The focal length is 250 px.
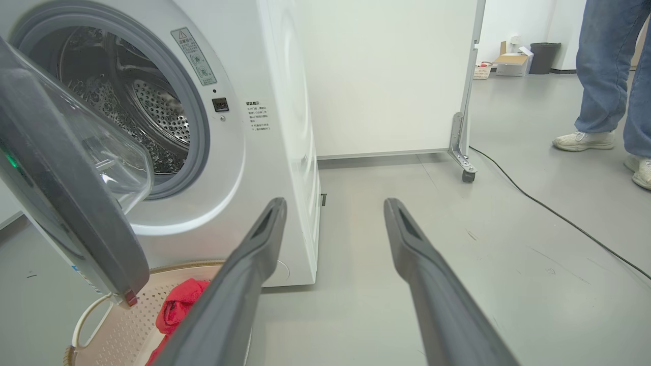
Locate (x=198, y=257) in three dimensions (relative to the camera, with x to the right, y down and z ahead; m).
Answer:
(-0.286, 0.125, 0.556)

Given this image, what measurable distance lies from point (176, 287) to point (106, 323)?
0.458 feet

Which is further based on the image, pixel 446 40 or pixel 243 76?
pixel 446 40

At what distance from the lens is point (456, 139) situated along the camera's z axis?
1.043m

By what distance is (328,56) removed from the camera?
912mm

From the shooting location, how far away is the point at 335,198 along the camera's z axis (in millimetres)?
984

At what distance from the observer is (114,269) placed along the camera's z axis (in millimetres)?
226

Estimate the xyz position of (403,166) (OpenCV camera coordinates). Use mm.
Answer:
(362, -167, 1151)

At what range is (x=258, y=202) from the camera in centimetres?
47.5

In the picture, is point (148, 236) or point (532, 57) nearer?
point (148, 236)

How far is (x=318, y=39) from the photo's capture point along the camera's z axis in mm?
886

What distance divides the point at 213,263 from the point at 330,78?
2.555ft

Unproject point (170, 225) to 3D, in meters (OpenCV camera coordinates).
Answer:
(-0.327, 0.048, 0.520)

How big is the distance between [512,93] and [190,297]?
272.3 centimetres

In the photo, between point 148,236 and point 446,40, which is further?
point 446,40

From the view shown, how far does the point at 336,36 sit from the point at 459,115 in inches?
22.29

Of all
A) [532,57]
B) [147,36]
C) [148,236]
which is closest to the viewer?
[147,36]

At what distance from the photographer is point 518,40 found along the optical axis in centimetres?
270.7

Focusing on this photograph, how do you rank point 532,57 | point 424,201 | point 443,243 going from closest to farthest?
point 443,243, point 424,201, point 532,57

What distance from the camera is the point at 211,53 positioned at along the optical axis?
356 millimetres

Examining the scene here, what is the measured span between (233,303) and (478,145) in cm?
147.3

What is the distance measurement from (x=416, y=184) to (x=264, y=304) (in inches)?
28.58

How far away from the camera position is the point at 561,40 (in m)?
2.452
